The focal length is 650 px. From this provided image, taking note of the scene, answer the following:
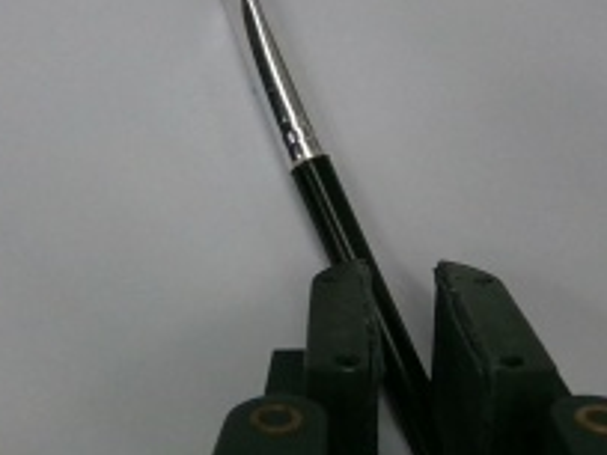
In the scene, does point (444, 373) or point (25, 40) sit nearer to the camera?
point (444, 373)

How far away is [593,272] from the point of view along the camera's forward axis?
113 millimetres

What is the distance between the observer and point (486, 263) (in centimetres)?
11.4

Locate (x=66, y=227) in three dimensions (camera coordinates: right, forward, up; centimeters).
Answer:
(-4.3, 12.1, 0.0)

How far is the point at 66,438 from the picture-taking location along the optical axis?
0.11 m

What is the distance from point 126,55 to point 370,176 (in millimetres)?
53

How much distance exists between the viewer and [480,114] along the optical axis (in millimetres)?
123

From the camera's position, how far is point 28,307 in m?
0.12

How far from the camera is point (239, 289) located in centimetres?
11.5

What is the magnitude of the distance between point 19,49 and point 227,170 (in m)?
0.05

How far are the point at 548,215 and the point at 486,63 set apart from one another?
0.03 m

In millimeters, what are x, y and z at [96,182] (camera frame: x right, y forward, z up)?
(-38, 123, 8)

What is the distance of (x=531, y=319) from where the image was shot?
0.11m

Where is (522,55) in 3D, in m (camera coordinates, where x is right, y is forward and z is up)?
(0.043, 0.126, 0.034)

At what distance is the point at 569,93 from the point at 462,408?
74 mm

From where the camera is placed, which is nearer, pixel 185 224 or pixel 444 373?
pixel 444 373

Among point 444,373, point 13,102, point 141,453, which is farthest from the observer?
point 13,102

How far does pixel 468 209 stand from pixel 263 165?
0.127 ft

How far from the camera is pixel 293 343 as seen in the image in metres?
0.11

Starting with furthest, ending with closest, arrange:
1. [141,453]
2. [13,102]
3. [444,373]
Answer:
[13,102], [141,453], [444,373]

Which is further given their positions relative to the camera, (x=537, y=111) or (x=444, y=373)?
(x=537, y=111)

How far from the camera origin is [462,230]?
0.12 metres

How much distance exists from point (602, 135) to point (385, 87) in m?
0.04
